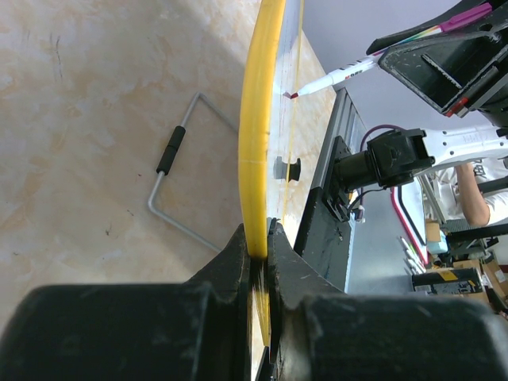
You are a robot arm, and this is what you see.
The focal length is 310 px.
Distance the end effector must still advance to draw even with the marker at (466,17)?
173 mm
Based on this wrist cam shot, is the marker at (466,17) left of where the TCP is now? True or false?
false
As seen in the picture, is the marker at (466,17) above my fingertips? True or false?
true
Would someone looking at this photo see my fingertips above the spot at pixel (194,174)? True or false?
false
